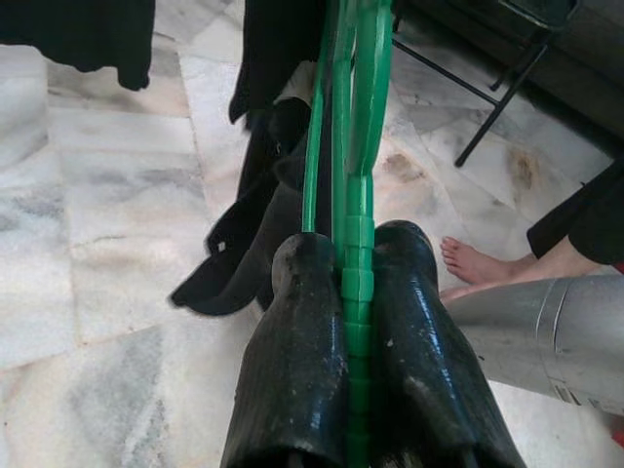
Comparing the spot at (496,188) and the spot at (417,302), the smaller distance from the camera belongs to the spot at (417,302).
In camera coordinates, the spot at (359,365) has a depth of 6.6 centimetres.
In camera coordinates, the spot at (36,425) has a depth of 60.3 centimetres.
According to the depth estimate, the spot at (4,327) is 65.5 centimetres from the camera.
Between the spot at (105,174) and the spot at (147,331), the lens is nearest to the spot at (147,331).
